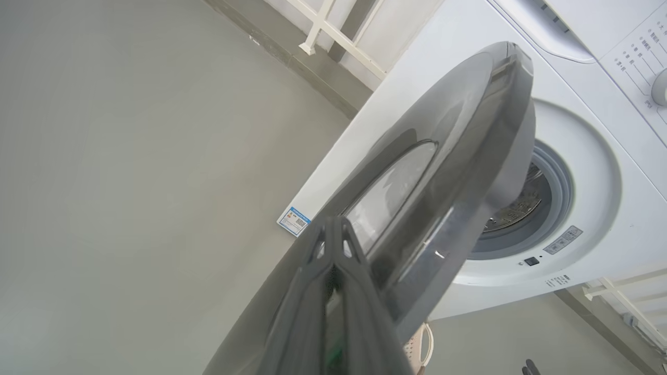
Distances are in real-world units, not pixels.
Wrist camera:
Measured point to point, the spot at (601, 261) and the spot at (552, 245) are 106 mm apart.
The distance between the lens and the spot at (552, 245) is 502 mm.
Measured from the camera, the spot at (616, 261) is 477 mm away.
